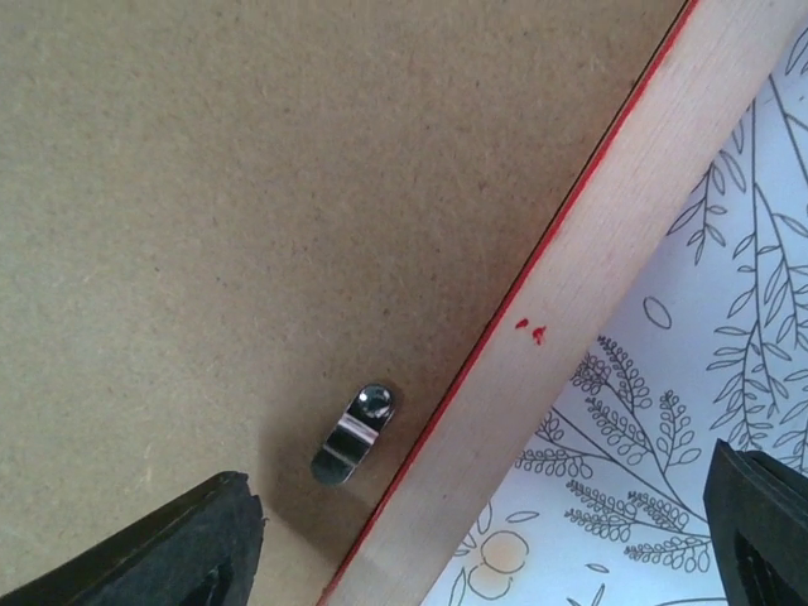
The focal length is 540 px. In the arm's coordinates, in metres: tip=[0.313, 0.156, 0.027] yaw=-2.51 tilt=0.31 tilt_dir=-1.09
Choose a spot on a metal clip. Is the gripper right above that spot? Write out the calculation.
Metal clip: pixel (369, 410)
Spot straight below the gripper: (481, 496)
Gap right in the image ≈ -0.020 m
Gap up in the image ≈ 0.015 m
Image right, in the arm's axes = (cos(yaw), sin(yaw)) = (cos(-2.51), sin(-2.51)) = (-0.807, -0.590)
Image up, in the arm's axes = (-sin(yaw), cos(yaw)) = (0.590, -0.807)
Move = gap right × image right + gap up × image up = -0.020 × (-0.807, -0.590) + 0.015 × (0.590, -0.807) = (0.025, 0.000) m
Goal = tip + move = (0.313, 0.156) + (0.025, 0.000) = (0.338, 0.156) m
Length of the move = √(0.025² + 0.000²) = 0.025 m
Lined up (within 0.02 m)? 0.025 ≥ 0.02, so no
